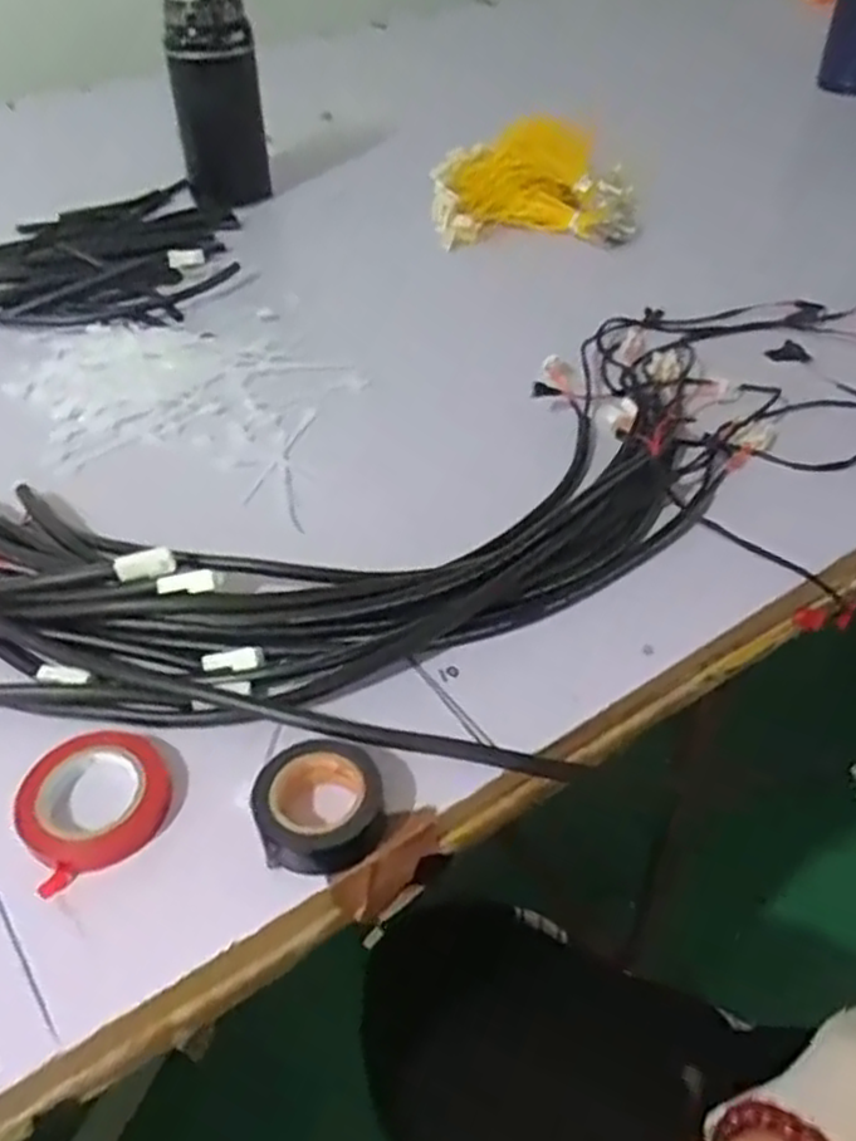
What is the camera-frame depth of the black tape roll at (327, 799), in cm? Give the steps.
Opposite edges: (250, 807), (385, 807)
Real span across the view ≈ 5.3 cm
Span in pixels = 385 − 250 = 135 px
Focal length ≈ 870 px
Distance from the camera = focal length × real span / span in pixels = 870 × 5.3 / 135 = 34.2 cm
